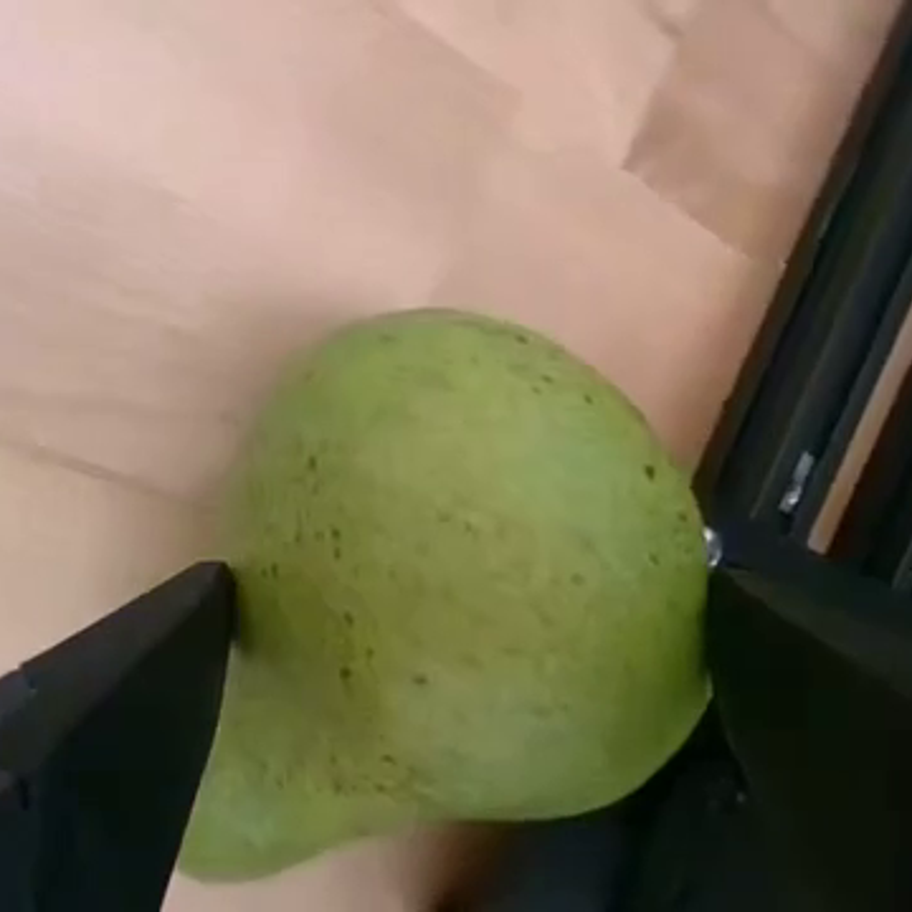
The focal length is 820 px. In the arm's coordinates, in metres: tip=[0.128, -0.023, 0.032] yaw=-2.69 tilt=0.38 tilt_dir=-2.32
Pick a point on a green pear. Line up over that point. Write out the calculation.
Green pear: pixel (464, 596)
Spot straight below the gripper: (487, 590)
Offset right in the image: about -0.010 m
Offset up in the image: about 0.006 m
Image right, in the arm's axes = (cos(yaw), sin(yaw)) = (cos(-2.69), sin(-2.69)) = (-0.900, -0.436)
Image up, in the arm's axes = (-sin(yaw), cos(yaw)) = (0.436, -0.900)
Move = offset right * image right + offset up * image up = -0.010 * (-0.900, -0.436) + 0.006 * (0.436, -0.900) = (0.012, -0.001) m
Goal = tip + move = (0.128, -0.023) + (0.012, -0.001) = (0.140, -0.024) m
Distance to move = sqrt(0.012^2 + (-0.001)^2) = 0.012 m
Lined up before moving (within 0.02 m)? 0.012 < 0.02, so yes
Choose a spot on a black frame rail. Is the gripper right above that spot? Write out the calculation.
Black frame rail: pixel (860, 279)
Spot straight below the gripper: (487, 590)
Offset right in the image: about 0.115 m
Offset up in the image: about 0.040 m
Image right, in the arm's axes = (cos(yaw), sin(yaw)) = (cos(-2.69), sin(-2.69)) = (-0.900, -0.436)
Image up, in the arm's axes = (-sin(yaw), cos(yaw)) = (0.436, -0.900)
Move = offset right * image right + offset up * image up = 0.115 * (-0.900, -0.436) + 0.040 * (0.436, -0.900) = (-0.086, -0.086) m
Goal = tip + move = (0.128, -0.023) + (-0.086, -0.086) = (0.042, -0.109) m
Distance to move = sqrt((-0.086)^2 + (-0.086)^2) = 0.122 m
Lined up (within 0.02 m)? 0.122 >= 0.02, so no
